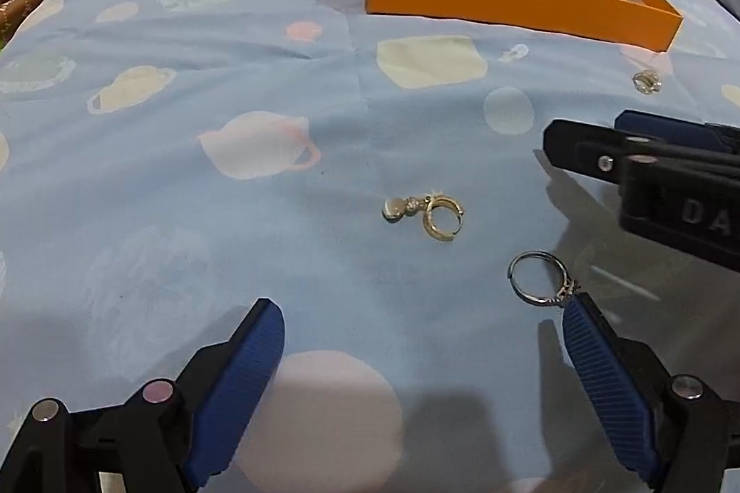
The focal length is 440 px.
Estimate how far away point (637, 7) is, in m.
0.23
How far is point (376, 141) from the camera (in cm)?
17.0
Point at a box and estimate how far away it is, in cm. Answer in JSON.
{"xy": [520, 4], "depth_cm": 23.0}
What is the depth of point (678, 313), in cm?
13.8
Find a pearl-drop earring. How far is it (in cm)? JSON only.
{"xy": [431, 214], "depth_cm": 15.1}
